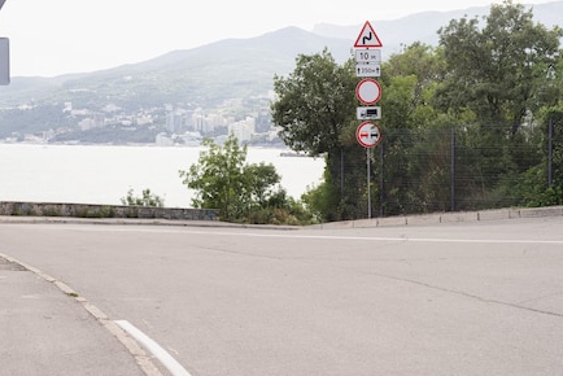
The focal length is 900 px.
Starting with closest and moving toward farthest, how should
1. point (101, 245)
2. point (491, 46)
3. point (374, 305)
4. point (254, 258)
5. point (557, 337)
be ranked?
point (557, 337) < point (374, 305) < point (254, 258) < point (101, 245) < point (491, 46)

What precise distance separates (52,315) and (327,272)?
14.4 feet

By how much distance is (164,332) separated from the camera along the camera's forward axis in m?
8.02

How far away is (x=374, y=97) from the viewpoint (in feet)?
75.4

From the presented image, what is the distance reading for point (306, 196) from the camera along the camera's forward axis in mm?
47046

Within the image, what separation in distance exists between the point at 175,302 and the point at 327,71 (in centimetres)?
2840

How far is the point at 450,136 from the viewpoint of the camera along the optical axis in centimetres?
2453

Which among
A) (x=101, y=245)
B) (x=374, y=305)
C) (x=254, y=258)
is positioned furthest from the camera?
(x=101, y=245)

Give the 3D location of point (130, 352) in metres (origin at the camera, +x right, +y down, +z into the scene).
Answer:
(-1.18, 1.28, 7.04)

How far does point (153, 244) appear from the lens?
1790 cm

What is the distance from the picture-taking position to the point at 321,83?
3716cm

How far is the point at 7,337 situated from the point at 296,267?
5858 millimetres

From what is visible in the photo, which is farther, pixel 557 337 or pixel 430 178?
pixel 430 178

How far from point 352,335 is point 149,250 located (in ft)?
29.6

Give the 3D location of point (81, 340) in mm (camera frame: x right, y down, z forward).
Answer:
(-1681, 1278, 7554)

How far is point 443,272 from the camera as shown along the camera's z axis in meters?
11.7

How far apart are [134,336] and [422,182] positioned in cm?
1922

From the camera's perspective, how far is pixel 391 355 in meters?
6.87

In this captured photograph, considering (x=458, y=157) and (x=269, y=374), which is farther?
(x=458, y=157)

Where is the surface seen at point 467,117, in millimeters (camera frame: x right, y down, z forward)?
(8082, -3074, 39513)

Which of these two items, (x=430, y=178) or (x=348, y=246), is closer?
(x=348, y=246)

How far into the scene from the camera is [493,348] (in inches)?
280

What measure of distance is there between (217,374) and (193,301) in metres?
3.45
